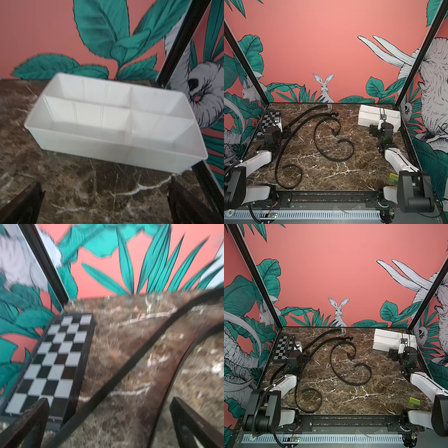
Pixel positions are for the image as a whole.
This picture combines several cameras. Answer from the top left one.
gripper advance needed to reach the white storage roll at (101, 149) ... 0.117 m.
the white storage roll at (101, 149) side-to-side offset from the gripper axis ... Left by 0.006 m.
